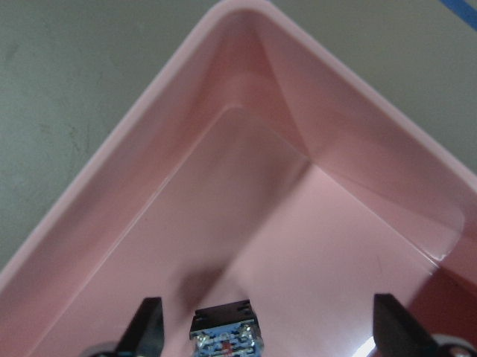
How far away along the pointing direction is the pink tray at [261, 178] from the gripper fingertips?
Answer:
45mm.
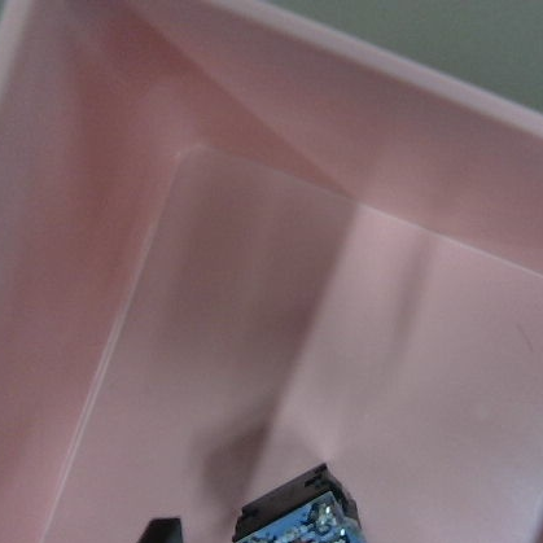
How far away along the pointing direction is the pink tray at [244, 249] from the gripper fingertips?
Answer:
44mm.
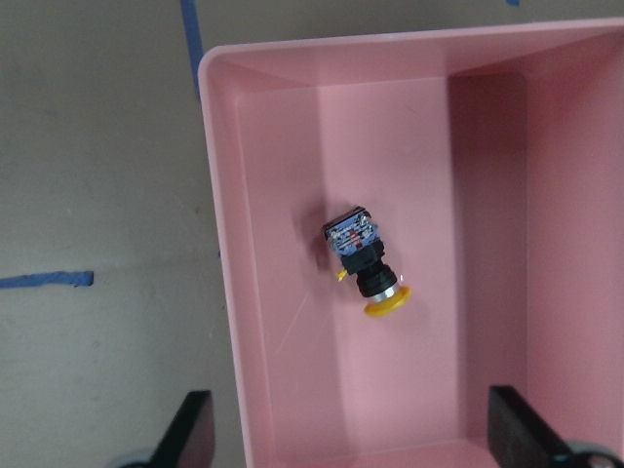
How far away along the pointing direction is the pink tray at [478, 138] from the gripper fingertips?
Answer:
197mm.
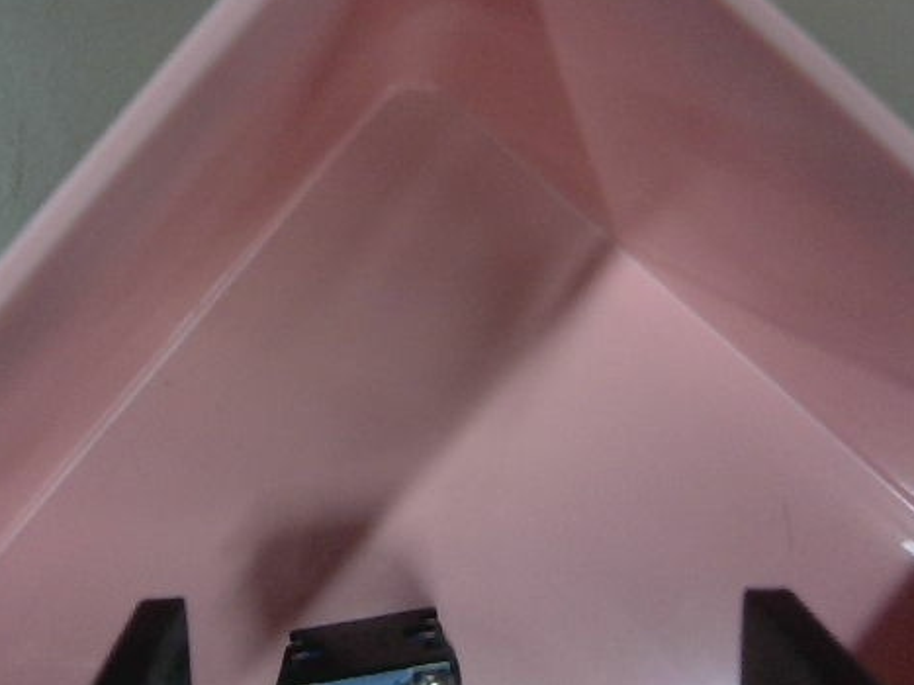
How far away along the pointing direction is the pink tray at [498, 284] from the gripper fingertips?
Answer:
41mm.
